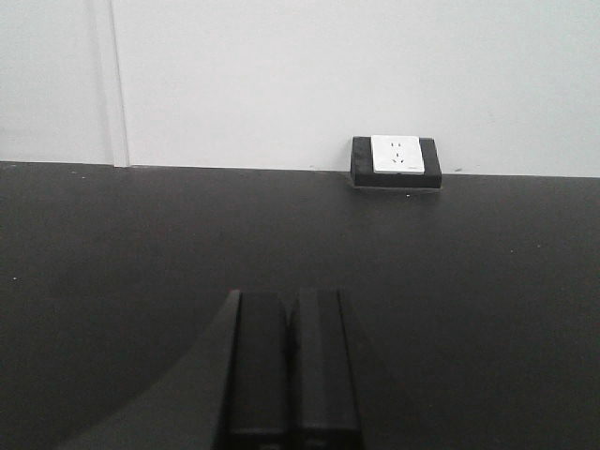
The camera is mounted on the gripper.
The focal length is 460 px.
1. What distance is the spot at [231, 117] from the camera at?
826 mm
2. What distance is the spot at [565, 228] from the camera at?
633 mm
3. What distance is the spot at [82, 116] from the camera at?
839 mm
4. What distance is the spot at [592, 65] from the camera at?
762 mm
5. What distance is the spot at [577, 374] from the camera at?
365 mm
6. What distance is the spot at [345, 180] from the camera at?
799 mm
